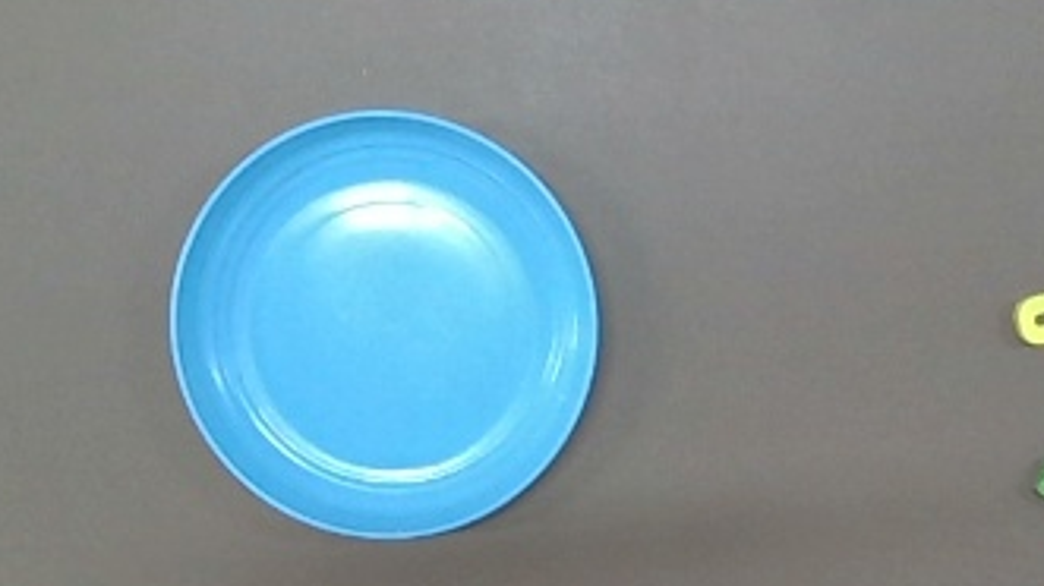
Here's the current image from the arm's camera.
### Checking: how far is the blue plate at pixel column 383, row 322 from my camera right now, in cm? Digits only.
58.0

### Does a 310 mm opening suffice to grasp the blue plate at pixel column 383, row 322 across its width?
yep

